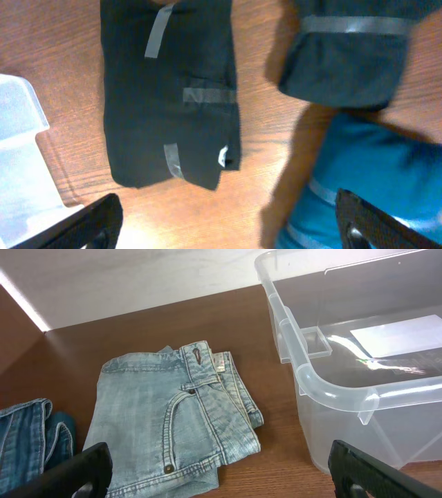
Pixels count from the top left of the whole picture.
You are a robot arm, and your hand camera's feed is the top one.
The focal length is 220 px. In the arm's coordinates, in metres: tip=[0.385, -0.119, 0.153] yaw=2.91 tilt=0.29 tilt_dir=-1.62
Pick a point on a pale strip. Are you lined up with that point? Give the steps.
Pale strip: at (353, 24)
Where the gripper would land: (226, 141)
Offset right in the picture: about 0.111 m
Offset up in the picture: about 0.105 m
Picture right, in the arm's axes = (cos(yaw), sin(yaw)) = (cos(2.91), sin(2.91)) = (-0.973, 0.230)
Picture up, in the arm's axes = (-sin(yaw), cos(yaw)) = (-0.230, -0.973)
Move = offset right * picture right + offset up * picture up = 0.111 * (-0.973, 0.230) + 0.105 * (-0.230, -0.973) = (-0.132, -0.077) m
Goal = tip + move = (0.385, -0.119) + (-0.132, -0.077) = (0.253, -0.196) m
Length of the move = sqrt((-0.132)^2 + (-0.077)^2) = 0.153 m
Lined up (within 0.02 m)? 0.153 >= 0.02, so no
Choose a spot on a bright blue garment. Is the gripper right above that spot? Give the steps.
Bright blue garment: at (365, 186)
Where the gripper would land: (226, 141)
Offset right in the picture: about 0.126 m
Offset up in the picture: about -0.036 m
Picture right, in the arm's axes = (cos(yaw), sin(yaw)) = (cos(2.91), sin(2.91)) = (-0.973, 0.230)
Picture up, in the arm's axes = (-sin(yaw), cos(yaw)) = (-0.230, -0.973)
Move = offset right * picture right + offset up * picture up = 0.126 * (-0.973, 0.230) + (-0.036) * (-0.230, -0.973) = (-0.114, 0.064) m
Goal = tip + move = (0.385, -0.119) + (-0.114, 0.064) = (0.271, -0.055) m
Length of the move = sqrt((-0.114)^2 + 0.064^2) = 0.131 m
Lined up (within 0.02 m)? 0.131 >= 0.02, so no
